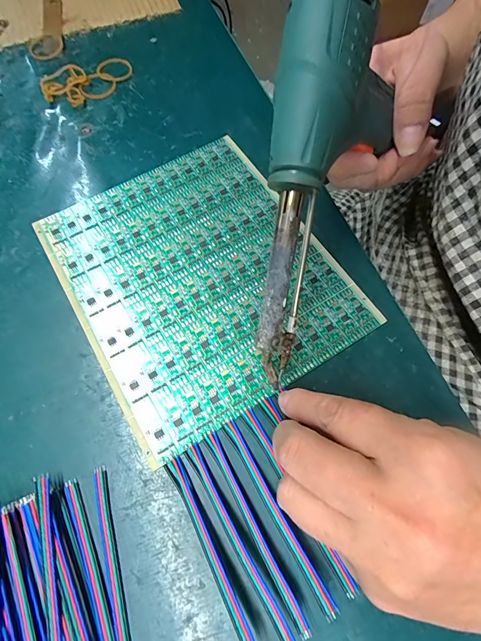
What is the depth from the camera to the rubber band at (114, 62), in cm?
31.6
